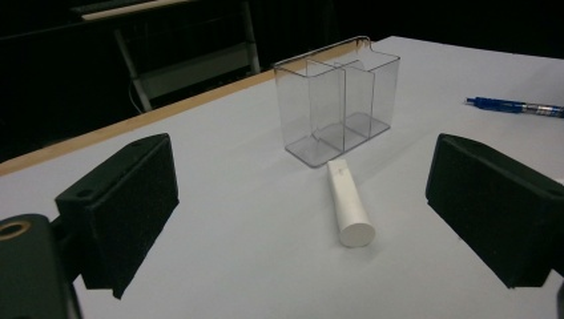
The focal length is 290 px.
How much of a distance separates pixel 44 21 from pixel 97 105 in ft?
1.530

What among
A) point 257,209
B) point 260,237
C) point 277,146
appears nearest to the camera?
point 260,237

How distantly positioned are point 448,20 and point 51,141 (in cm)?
206.0

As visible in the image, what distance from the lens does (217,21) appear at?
2105 millimetres

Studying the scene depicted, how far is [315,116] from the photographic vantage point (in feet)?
0.901

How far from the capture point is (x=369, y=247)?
222 millimetres

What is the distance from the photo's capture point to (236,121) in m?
0.422

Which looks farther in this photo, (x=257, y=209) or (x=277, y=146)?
(x=277, y=146)

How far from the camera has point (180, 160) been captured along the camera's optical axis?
356 millimetres

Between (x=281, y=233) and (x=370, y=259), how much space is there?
7.4cm

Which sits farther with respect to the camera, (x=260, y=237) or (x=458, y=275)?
(x=260, y=237)

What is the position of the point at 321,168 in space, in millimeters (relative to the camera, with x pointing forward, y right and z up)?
(310, 42, -9)

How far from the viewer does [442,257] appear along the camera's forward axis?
8.22 inches

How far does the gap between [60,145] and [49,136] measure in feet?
5.083

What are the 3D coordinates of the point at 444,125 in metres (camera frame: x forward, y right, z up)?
(0.350, 0.198, 0.042)

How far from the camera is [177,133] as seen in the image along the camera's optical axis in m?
0.414

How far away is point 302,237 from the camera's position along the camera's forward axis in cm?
23.8
